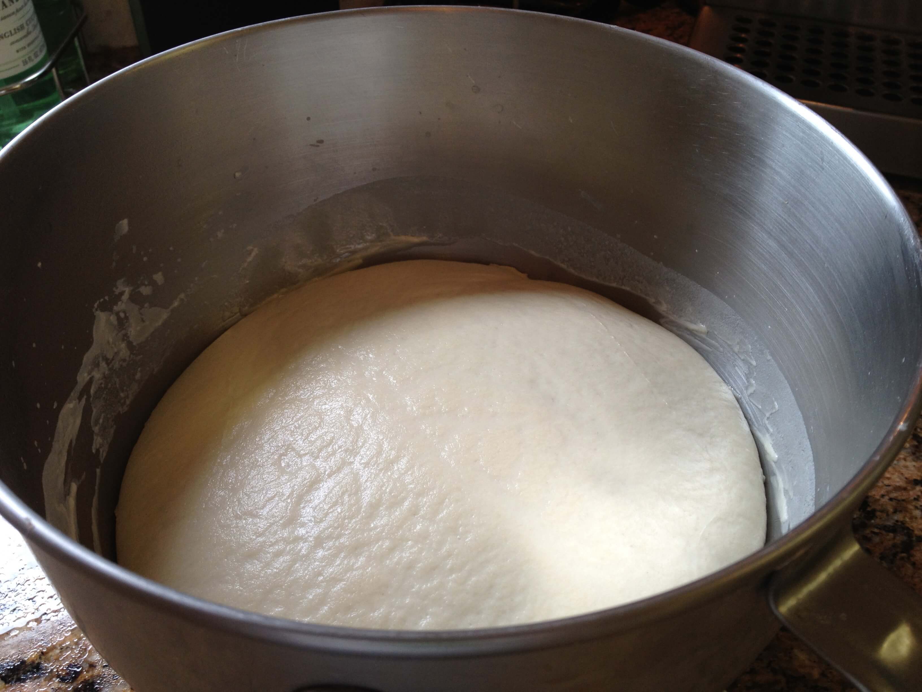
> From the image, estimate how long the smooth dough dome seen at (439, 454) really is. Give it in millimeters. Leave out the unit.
185
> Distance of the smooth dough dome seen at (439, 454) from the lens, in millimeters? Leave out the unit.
305
